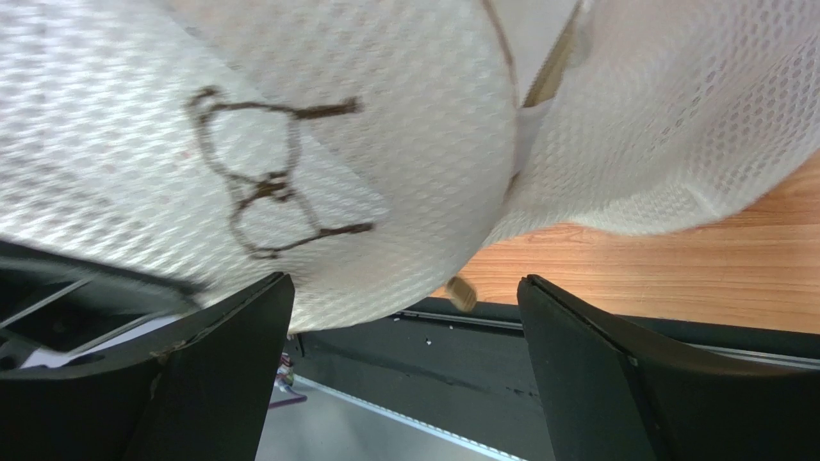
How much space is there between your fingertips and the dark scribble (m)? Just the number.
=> 0.063
